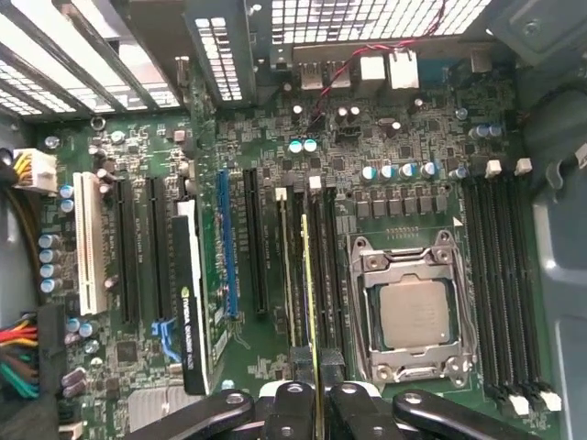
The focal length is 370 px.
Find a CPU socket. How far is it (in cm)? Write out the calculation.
Position in the image: (413, 316)
Opposite edges: (408, 248), (418, 379)
Span in pixels = sqrt((418 - 408)^2 + (379 - 248)^2) = 131 px
Physical span: about 8.3 cm
Distance from the camera = focal length * physical span / span in pixels = 370 * 8.3 / 131 = 23.4 cm
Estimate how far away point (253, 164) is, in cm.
23.8
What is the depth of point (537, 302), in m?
0.240
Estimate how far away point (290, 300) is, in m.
0.231
